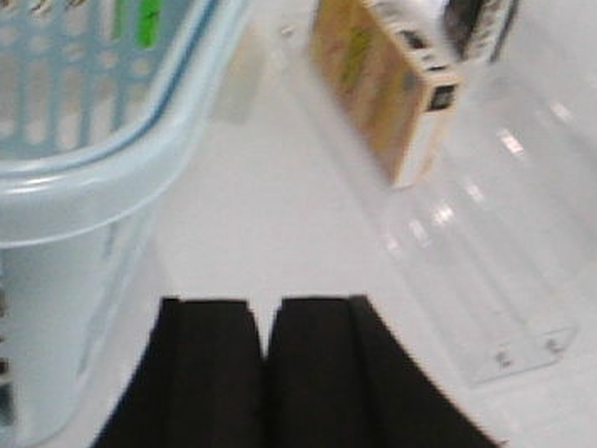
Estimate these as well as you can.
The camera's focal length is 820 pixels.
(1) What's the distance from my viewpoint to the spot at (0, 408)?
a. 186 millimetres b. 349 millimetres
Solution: b
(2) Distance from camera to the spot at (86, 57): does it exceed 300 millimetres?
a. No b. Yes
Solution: b
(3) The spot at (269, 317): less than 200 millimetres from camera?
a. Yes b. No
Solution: b
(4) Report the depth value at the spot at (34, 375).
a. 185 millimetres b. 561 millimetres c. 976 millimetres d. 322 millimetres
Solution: d
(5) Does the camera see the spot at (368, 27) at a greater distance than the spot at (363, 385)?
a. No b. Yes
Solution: b
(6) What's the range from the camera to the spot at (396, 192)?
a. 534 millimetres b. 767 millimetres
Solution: a
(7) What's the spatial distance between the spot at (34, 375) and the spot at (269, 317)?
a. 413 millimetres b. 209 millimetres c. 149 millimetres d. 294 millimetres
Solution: c
